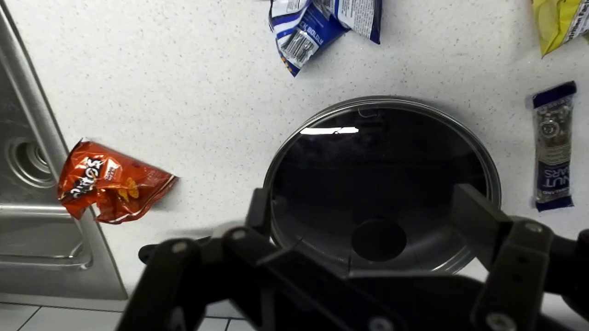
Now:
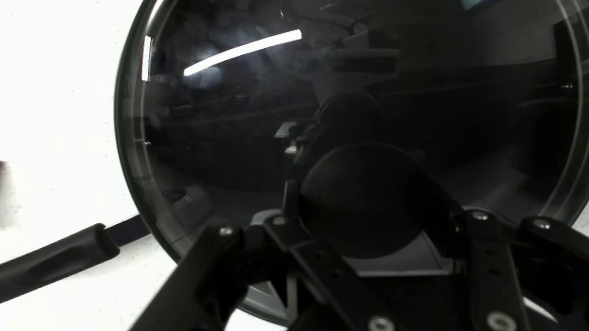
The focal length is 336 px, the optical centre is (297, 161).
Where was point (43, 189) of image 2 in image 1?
[197, 194]
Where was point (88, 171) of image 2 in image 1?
[225, 188]
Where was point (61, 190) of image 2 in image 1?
[207, 196]
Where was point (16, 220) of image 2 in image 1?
[176, 208]
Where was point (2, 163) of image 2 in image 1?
[178, 178]
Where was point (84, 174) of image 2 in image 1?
[222, 189]
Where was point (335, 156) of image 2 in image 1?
[371, 221]
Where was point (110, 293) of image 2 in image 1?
hidden
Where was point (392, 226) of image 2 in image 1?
[390, 251]
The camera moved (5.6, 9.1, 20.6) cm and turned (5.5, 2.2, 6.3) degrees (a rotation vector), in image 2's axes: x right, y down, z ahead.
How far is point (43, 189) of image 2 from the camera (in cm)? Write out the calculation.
Match in image 1: (197, 194)
Lens distortion: small
With the camera's turn undone = (197, 194) rotated by (-5.5, -2.2, -6.3) degrees = (187, 239)
Shift in x = 187 − 43 = 144 px
Pixels from centre = 187 − 297 = -110 px
Depth = (focal length × move right − pixels from centre × move ahead) / shift = (336 × 5.6 − (-110) × 20.6) / 144 = (1881.6 − (-2266)) / 144 = 4147.6 / 144 = 28.8 cm
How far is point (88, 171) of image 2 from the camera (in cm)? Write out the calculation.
Match in image 1: (225, 188)
Lens distortion: small
With the camera's turn undone = (225, 188) rotated by (-5.5, -2.2, -6.3) degrees = (216, 230)
Shift in x = 216 − 88 = 128 px
Pixels from centre = 216 − 297 = -81 px
Depth = (focal length × move right − pixels from centre × move ahead) / shift = (336 × 5.6 − (-81) × 20.6) / 128 = (1881.6 − (-1668.6)) / 128 = 3550.2 / 128 = 27.7 cm
